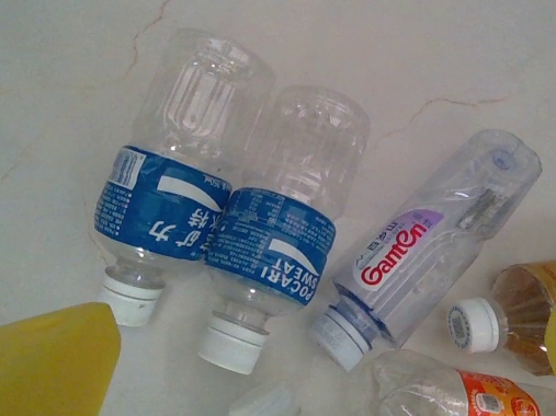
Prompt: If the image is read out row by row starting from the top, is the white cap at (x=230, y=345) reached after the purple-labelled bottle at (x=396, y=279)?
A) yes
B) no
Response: A

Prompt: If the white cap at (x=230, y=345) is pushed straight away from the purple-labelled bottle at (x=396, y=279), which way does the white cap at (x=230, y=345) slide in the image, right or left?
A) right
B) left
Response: B

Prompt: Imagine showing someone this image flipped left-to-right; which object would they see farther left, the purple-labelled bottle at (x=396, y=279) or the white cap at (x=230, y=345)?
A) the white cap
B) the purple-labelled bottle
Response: B

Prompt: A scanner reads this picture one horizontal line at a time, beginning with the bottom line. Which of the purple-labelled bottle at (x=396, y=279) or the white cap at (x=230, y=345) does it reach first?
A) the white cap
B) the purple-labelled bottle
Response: A

